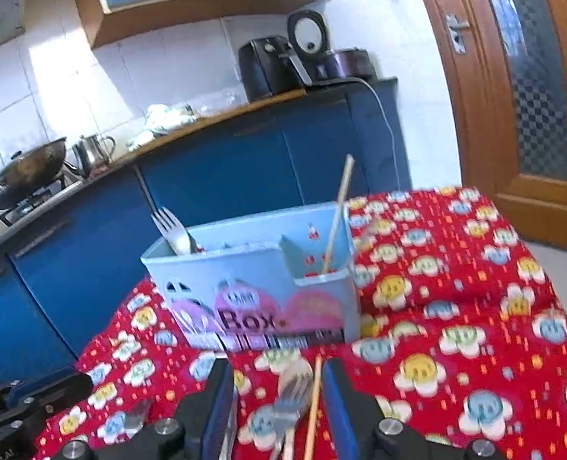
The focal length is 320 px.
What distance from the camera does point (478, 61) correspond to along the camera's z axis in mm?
1011

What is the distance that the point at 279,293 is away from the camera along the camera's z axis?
254 mm

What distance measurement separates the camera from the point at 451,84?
115.8 cm

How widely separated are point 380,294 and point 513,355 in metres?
0.15

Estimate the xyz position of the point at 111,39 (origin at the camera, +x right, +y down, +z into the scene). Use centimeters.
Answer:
(-67.2, -81.4, 99.0)

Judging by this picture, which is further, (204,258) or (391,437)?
(204,258)

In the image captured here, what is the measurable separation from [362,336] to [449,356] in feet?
0.32

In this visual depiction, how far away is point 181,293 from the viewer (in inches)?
11.17

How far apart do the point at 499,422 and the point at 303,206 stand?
3.214ft

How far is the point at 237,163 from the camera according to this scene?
909mm

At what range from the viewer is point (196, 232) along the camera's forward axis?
32.2 centimetres

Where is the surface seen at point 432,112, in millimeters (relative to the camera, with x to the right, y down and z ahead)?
(691, -580, 1323)

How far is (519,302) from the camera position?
24.7cm

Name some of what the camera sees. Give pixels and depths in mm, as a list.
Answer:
- chopstick [306,456]: 167 mm
- fork [291,404]: 204 mm

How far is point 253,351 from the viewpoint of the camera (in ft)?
0.93

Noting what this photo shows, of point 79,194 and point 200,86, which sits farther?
point 200,86

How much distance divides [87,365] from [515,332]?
478 mm

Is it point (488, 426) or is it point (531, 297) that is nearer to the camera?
point (488, 426)
